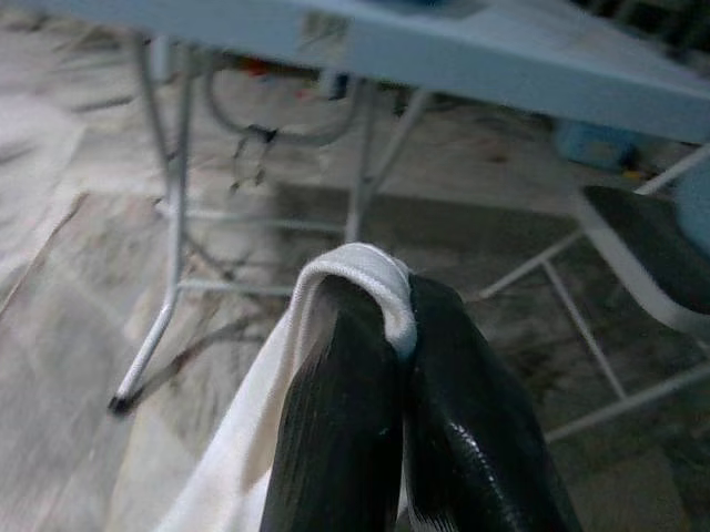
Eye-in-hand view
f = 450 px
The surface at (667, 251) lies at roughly 847 millimeters from the camera.
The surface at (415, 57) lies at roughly 336 millimeters from the camera.
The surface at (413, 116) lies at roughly 691 millimeters from the camera.
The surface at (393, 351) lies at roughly 67 millimeters from the camera.
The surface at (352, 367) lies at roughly 62 millimeters from the camera.
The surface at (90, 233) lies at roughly 1094 millimeters from the camera.
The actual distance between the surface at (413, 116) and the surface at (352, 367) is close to 680 millimeters.
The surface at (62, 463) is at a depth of 745 millimeters.
